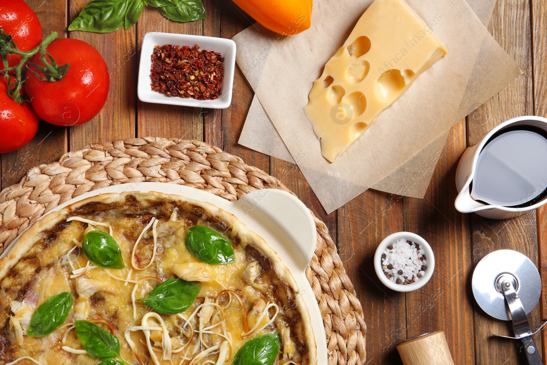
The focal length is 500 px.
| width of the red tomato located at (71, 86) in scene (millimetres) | 77 |
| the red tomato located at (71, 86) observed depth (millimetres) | 432 |
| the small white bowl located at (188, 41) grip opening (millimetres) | 90 |
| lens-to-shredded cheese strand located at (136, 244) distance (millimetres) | 395 |
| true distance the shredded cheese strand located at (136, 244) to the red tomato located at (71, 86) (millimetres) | 153 |
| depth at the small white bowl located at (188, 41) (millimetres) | 472 |
